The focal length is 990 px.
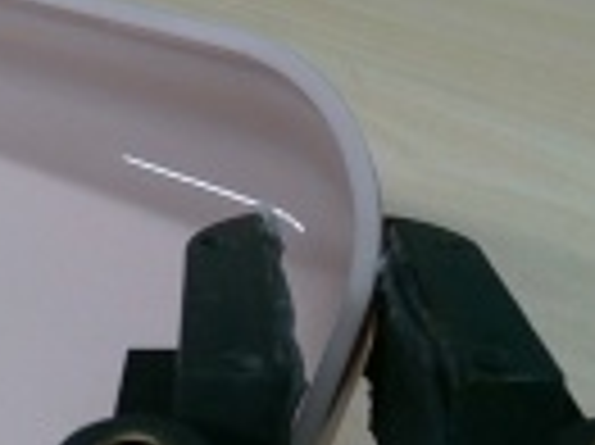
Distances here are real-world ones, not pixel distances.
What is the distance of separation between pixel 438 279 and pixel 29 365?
92mm

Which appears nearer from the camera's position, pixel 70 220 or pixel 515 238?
pixel 70 220

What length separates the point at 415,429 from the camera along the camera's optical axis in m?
0.084

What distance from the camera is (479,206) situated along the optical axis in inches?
10.70

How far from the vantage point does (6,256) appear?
0.558 feet

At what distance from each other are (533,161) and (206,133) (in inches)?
5.42

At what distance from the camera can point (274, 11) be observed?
0.322 metres

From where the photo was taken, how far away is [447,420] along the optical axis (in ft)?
0.252

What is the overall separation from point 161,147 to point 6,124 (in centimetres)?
3.2

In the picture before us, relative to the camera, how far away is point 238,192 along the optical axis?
16.2 cm

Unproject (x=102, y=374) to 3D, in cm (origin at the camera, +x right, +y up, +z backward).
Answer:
(-3.2, -2.5, -15.9)

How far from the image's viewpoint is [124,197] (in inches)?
6.67

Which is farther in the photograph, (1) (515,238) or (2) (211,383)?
(1) (515,238)

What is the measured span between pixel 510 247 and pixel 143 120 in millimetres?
129

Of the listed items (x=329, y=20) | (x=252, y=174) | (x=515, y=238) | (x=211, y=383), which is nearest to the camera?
(x=211, y=383)

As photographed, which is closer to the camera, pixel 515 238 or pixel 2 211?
pixel 2 211

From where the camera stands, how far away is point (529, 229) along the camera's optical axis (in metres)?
0.266

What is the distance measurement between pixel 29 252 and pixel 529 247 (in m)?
0.142

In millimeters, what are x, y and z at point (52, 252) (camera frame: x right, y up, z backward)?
(-43, -5, -169)

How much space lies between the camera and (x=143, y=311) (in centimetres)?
16.1

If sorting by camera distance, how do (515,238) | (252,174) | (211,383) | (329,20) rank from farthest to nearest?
(329,20) > (515,238) > (252,174) > (211,383)

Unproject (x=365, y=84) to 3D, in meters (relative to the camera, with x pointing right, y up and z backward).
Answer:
(0.020, 0.042, -0.300)
